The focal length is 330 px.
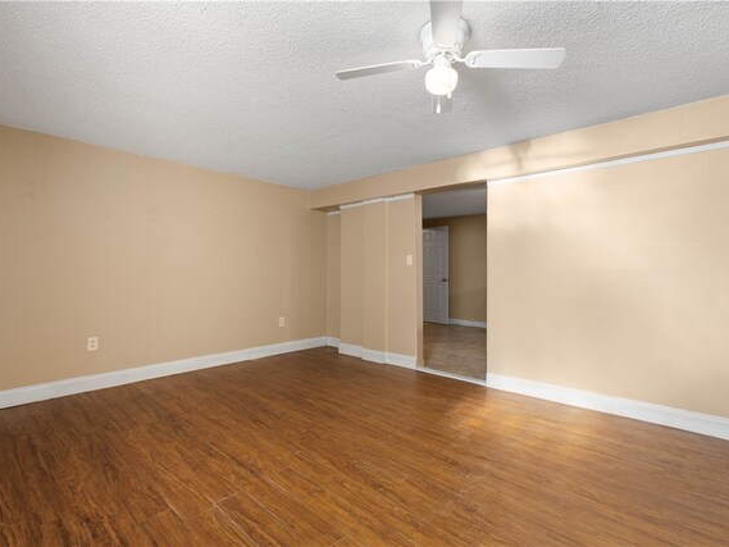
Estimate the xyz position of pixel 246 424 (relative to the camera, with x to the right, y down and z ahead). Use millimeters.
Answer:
(-924, 1182, 2598)

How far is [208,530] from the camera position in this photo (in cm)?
152

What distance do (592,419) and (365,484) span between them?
79.9 inches

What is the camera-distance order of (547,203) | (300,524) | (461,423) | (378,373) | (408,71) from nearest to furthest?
(300,524) → (408,71) → (461,423) → (547,203) → (378,373)

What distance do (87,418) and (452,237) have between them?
22.1 ft

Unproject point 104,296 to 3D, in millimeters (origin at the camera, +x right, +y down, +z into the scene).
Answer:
(-2652, 235, 3368)

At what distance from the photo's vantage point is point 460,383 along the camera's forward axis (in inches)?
141

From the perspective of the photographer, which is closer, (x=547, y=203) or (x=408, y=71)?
(x=408, y=71)

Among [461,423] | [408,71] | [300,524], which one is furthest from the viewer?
[461,423]

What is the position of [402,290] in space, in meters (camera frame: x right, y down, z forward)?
(0.49, 0.21, 4.30)

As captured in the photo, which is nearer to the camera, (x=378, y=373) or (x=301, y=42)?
(x=301, y=42)

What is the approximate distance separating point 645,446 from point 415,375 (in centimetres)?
205

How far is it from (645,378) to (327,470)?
2.60 meters

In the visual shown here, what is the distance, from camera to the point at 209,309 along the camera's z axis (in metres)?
4.15

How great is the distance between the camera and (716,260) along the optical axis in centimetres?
248

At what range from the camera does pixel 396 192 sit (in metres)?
4.20

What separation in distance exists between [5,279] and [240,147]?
2323 millimetres

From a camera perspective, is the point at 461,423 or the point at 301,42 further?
the point at 461,423

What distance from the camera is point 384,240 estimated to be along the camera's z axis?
14.6 feet

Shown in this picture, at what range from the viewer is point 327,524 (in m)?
1.57

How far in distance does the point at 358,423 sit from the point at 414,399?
725mm

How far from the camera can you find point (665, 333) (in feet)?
8.66

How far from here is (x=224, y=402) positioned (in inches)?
119
